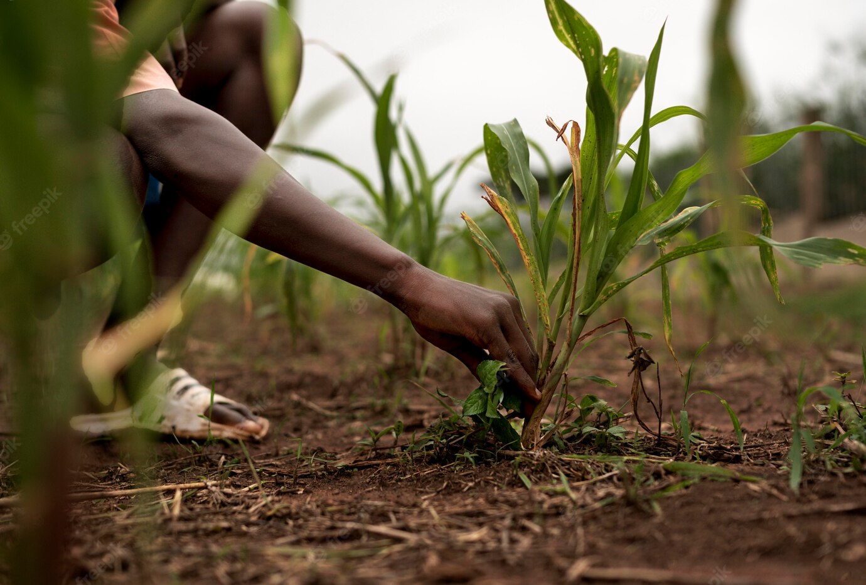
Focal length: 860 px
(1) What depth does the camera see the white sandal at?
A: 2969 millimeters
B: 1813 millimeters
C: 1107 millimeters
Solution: C
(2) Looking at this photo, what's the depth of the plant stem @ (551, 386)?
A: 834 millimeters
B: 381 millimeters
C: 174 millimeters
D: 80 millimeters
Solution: A
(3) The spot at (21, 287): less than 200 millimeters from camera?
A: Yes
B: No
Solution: B
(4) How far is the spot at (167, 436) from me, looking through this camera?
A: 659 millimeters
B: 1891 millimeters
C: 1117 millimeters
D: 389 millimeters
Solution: C
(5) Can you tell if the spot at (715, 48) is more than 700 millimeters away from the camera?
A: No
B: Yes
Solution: A
